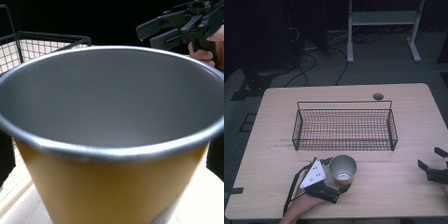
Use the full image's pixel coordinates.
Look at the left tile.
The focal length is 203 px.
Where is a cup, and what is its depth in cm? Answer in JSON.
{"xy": [114, 135], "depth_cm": 12.7}
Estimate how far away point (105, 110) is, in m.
0.123
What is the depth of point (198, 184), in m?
0.164
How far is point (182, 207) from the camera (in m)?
0.148
